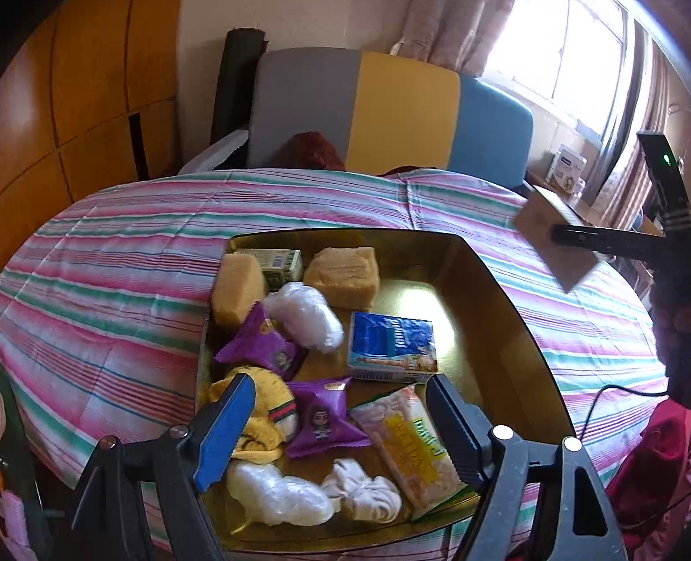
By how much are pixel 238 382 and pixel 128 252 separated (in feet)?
1.18

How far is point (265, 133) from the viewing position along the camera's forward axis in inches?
34.83

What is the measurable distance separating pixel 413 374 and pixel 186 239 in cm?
33.9

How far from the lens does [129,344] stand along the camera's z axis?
207mm

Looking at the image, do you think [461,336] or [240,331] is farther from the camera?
[461,336]

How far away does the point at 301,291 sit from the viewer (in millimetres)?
228

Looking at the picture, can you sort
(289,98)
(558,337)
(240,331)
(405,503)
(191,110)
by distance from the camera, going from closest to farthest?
(405,503)
(240,331)
(558,337)
(289,98)
(191,110)

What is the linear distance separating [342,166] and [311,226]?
585 mm

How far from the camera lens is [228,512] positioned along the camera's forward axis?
123 millimetres

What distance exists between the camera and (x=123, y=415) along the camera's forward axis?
6.07 inches

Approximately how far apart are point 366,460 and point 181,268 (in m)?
0.30

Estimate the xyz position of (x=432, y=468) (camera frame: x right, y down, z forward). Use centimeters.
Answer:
(6.0, 12.4, 14.3)

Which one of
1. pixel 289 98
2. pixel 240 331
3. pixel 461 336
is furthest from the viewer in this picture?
pixel 289 98

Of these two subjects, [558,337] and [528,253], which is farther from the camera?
[528,253]

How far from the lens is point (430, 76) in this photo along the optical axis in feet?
2.49

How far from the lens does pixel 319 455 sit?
0.551 feet

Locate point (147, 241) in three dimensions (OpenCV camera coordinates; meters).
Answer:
(-0.296, -0.066, 0.327)

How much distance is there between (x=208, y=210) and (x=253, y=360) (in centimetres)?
31.7

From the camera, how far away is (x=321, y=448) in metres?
0.15

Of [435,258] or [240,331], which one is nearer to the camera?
[240,331]

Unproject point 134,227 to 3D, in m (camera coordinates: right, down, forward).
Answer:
(-0.356, -0.098, 0.352)

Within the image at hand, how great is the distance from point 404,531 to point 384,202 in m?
0.46

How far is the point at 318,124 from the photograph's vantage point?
86.7 centimetres
